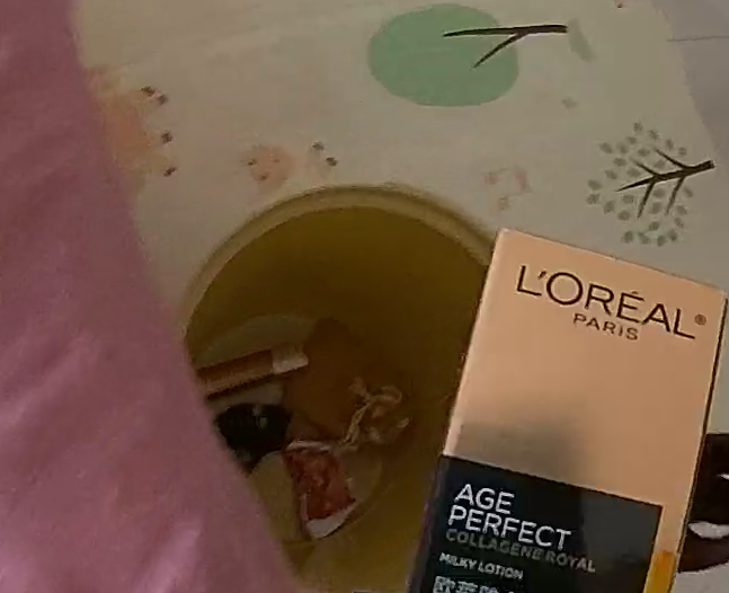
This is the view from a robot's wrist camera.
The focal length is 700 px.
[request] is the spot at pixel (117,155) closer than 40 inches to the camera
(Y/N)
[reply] Y.
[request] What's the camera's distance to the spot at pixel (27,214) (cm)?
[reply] Around 17.7 centimetres.
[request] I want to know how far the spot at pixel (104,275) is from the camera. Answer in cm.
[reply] Around 19.1 centimetres.
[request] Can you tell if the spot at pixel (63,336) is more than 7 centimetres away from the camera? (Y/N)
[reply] Y.
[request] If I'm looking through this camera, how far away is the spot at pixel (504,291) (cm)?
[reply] Around 9.7 centimetres.
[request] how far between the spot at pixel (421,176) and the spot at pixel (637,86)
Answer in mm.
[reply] Around 397 millimetres.
